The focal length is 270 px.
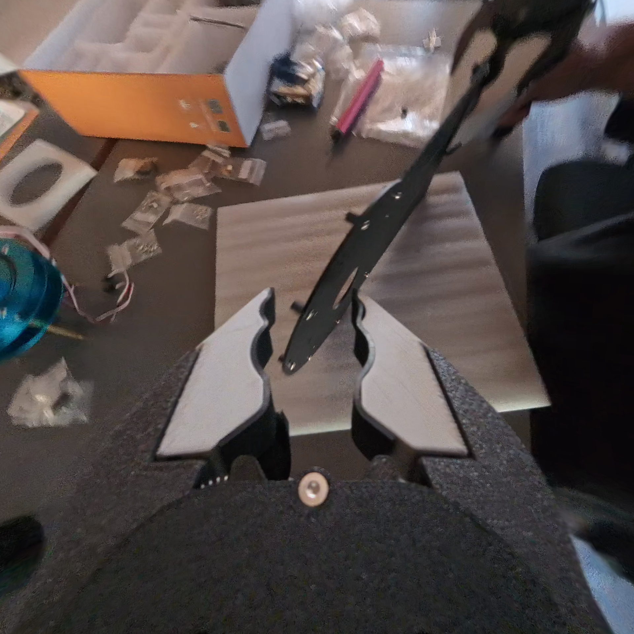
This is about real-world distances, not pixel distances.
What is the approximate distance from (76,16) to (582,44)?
64.1 centimetres

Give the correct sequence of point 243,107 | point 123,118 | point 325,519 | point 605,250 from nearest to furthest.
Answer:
point 325,519, point 605,250, point 243,107, point 123,118

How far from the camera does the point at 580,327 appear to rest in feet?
0.787

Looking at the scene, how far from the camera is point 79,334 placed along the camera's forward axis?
30.0cm

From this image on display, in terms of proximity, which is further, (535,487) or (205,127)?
(205,127)

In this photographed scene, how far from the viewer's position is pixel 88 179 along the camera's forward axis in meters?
0.381

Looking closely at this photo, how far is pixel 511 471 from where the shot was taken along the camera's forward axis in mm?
58

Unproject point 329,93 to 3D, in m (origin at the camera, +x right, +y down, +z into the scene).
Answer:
(0.019, -0.344, 0.407)

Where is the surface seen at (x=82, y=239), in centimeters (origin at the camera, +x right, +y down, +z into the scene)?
(-30.7, -10.2, 34.8)

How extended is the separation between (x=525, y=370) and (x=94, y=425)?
1.381 ft

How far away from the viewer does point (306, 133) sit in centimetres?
38.3

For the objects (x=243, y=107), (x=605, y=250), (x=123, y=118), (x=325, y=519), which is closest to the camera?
(x=325, y=519)

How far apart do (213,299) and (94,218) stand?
0.728ft

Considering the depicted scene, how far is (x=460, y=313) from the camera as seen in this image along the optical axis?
0.895 feet

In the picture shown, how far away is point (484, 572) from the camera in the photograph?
42mm

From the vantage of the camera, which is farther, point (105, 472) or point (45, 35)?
point (45, 35)

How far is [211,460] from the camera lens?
2.43 inches

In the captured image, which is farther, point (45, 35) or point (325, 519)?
point (45, 35)

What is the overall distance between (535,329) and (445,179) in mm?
205

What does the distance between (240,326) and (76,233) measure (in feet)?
1.310

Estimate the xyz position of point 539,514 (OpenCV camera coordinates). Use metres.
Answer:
(0.043, 0.038, 0.052)

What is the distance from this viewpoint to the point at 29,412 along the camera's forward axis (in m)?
0.272

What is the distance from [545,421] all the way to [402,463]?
0.881 ft
